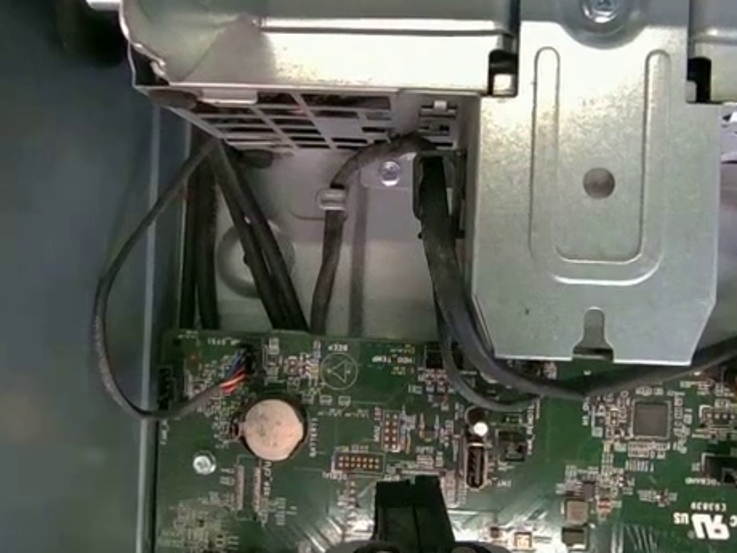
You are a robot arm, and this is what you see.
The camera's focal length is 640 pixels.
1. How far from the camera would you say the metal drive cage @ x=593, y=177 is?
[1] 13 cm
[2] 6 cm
[1]
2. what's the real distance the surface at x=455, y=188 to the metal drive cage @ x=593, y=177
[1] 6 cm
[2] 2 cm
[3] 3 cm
[3]
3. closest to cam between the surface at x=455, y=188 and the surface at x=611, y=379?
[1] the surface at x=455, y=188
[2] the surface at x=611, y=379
[1]
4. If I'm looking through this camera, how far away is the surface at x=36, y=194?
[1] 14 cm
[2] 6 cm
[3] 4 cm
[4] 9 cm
[1]
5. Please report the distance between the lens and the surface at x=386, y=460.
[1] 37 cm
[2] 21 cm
[2]
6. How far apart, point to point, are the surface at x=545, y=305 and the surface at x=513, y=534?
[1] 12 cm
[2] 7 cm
[1]
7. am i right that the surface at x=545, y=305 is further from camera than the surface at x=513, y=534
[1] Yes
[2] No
[2]
